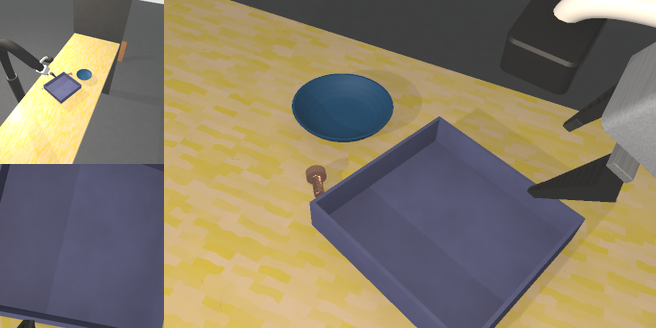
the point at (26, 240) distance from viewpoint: 11.0 in
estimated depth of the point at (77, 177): 11.7 in
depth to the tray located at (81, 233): 11.5 in
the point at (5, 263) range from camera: 10.7 in
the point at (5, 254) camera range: 10.8 in
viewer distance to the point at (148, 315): 11.3 in
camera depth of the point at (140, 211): 12.1 in
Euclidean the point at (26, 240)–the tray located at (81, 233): 2.5 in
